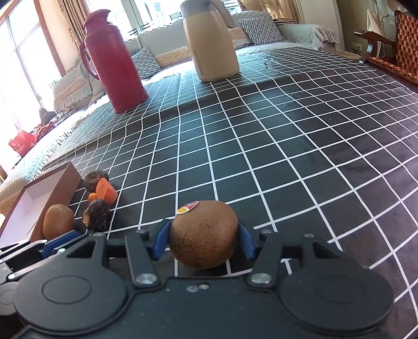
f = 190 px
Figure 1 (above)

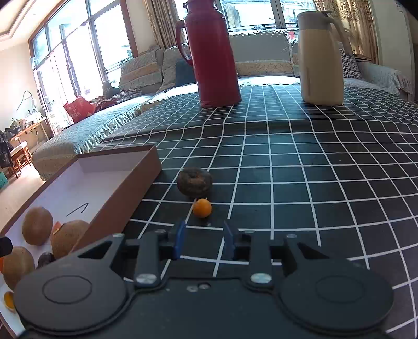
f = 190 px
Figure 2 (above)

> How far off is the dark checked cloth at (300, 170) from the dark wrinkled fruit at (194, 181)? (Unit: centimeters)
14.9
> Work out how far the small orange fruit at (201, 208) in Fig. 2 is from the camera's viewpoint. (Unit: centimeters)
20.8
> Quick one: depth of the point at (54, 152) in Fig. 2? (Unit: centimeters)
116.4
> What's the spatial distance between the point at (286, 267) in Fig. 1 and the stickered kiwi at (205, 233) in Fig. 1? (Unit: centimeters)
7.0
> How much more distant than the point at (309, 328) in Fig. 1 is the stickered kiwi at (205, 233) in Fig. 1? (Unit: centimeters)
7.9
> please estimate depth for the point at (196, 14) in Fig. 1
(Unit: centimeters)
39.0
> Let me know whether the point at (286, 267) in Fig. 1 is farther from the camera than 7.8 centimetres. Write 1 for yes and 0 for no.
1
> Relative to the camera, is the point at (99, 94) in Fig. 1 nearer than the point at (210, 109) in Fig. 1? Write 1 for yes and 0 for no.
0
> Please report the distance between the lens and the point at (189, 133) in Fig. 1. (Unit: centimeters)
34.5
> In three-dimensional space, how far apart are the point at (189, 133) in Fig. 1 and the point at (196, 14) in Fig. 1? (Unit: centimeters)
36.9
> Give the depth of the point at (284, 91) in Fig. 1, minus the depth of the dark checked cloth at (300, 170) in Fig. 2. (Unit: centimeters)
11.9
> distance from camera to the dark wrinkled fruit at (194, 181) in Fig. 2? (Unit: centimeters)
23.5
